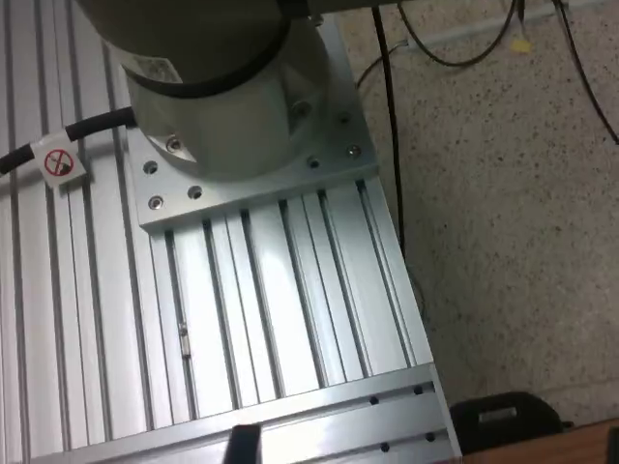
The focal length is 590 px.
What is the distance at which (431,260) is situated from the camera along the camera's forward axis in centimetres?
116.4

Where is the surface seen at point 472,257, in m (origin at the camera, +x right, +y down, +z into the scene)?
(0.319, 0.046, 1.154)

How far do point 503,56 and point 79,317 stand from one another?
1128mm

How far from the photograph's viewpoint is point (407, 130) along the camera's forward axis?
1.266 meters

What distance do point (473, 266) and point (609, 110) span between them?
0.434 metres

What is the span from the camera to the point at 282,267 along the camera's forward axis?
0.417 m

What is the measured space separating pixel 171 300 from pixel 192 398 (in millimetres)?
70

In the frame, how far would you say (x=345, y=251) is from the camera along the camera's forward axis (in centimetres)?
41.5

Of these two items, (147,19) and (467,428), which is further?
(467,428)

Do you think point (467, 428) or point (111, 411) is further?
point (467, 428)

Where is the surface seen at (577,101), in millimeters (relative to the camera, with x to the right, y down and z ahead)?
(554, -271, 1228)

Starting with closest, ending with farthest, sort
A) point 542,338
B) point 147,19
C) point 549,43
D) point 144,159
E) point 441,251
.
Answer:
1. point 147,19
2. point 144,159
3. point 542,338
4. point 441,251
5. point 549,43

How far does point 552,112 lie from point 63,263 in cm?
107.6

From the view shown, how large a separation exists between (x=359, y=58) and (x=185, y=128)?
103.9cm

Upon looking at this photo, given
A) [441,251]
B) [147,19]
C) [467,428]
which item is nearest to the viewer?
[147,19]

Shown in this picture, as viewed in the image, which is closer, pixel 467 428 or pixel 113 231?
pixel 113 231

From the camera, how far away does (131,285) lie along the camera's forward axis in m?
0.428

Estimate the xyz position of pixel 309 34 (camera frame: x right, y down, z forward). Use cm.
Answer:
(0.1, -13.3, 39.6)

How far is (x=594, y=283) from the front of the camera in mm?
1107

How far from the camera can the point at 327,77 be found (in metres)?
0.425

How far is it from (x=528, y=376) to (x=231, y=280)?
2.699 ft

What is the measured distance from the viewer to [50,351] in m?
0.419

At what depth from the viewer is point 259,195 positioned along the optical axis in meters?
0.420
